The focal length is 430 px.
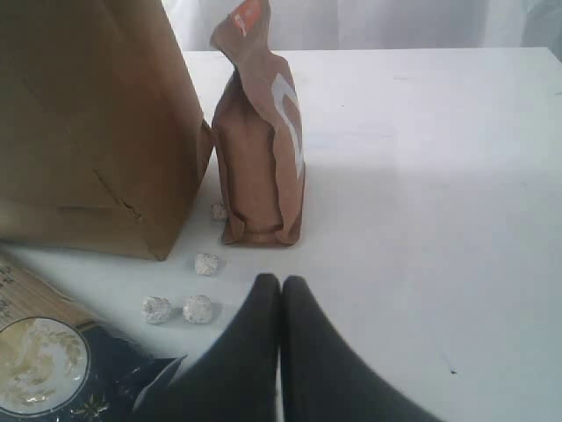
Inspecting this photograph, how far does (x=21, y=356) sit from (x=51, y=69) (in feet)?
0.57

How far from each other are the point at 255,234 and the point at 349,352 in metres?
0.28

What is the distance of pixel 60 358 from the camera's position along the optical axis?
10.43 inches

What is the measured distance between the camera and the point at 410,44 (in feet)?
2.50

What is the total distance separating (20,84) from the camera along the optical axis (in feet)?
0.77

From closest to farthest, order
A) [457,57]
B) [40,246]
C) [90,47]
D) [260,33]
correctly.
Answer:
[90,47] < [260,33] < [40,246] < [457,57]

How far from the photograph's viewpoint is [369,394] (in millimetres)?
66

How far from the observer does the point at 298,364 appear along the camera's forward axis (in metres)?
0.07

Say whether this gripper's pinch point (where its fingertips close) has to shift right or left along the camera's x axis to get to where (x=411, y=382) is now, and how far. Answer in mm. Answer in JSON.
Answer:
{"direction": "right", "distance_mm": 80}

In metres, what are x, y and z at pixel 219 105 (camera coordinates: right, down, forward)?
(-0.041, -0.060, 0.297)

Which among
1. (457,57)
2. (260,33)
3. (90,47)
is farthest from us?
(457,57)

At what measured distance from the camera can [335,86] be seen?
1.942ft

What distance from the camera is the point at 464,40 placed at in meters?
0.74

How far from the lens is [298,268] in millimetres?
343

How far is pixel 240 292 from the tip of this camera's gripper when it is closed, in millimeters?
215

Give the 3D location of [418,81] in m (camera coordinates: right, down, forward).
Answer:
(0.184, -0.148, 0.582)

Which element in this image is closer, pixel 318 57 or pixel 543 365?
pixel 543 365

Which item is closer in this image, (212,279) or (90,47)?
(90,47)

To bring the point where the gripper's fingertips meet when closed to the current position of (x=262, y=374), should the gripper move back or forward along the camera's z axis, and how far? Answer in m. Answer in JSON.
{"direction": "back", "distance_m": 0.049}

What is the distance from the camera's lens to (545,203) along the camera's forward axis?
37.9 centimetres

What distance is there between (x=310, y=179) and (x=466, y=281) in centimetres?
17.4

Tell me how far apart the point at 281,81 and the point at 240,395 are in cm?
29.5

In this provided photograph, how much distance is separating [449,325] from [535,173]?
205 mm

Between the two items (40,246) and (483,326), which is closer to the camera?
(483,326)

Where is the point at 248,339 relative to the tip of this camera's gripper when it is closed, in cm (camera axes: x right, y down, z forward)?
(-0.5, -0.4, -3.8)

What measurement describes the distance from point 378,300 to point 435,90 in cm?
34.6

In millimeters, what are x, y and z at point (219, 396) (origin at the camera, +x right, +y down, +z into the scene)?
(-9, 30, 63)
